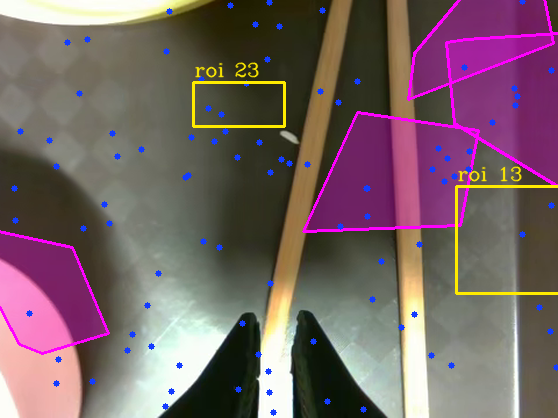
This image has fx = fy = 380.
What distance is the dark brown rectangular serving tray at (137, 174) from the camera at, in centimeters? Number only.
13.2
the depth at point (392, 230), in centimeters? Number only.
12.8
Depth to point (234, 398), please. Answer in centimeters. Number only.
6.0
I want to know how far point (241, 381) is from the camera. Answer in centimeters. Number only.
6.8
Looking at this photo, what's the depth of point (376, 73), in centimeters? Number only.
12.5
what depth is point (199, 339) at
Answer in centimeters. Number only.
13.3
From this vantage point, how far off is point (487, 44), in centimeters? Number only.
12.3
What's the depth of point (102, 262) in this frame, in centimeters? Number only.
13.4
